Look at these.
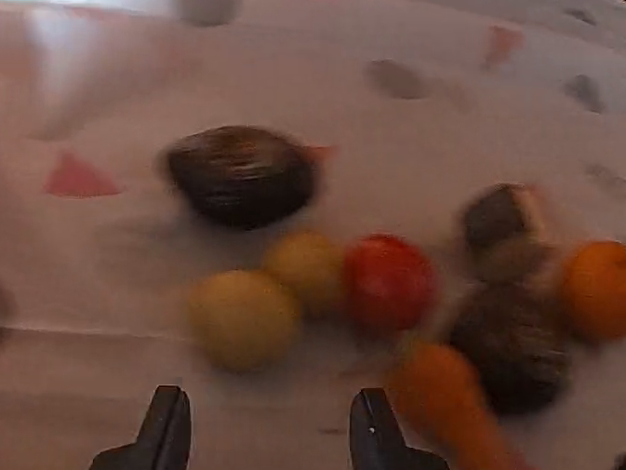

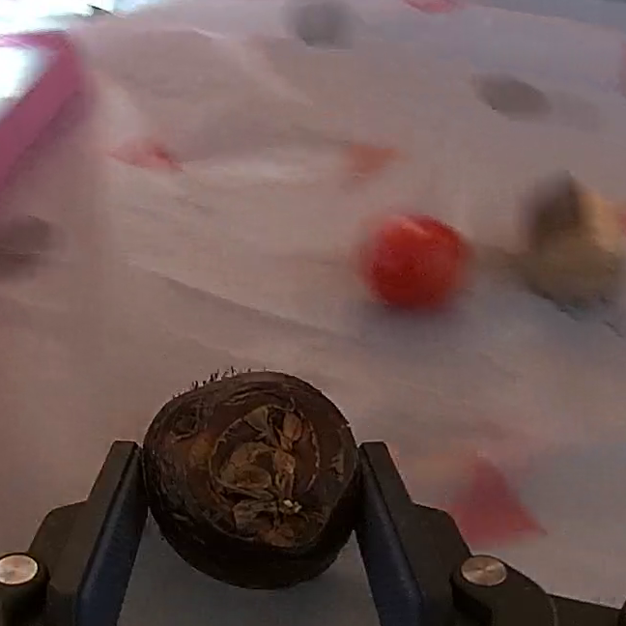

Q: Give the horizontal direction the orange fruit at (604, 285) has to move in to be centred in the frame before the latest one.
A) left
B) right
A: A)
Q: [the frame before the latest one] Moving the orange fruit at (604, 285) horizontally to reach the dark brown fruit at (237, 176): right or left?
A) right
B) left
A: B)
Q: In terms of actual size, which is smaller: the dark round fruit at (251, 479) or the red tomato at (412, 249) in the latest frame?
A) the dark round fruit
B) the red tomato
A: B)
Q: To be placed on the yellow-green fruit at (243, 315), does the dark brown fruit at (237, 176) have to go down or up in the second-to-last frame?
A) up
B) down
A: B)
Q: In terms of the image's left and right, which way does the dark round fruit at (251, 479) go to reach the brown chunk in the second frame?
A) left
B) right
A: B)
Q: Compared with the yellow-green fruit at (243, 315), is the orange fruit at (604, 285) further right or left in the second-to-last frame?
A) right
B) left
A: A)
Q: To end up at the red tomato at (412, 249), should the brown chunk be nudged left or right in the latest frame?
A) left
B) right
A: A)
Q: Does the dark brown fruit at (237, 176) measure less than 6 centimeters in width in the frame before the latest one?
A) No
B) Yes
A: B)
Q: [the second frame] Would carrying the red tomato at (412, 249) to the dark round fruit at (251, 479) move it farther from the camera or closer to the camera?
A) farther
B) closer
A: B)
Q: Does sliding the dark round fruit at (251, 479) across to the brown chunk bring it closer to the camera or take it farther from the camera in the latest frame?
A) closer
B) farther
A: B)
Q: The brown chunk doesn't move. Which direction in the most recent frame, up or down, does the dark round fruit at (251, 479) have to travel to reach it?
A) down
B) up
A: B)
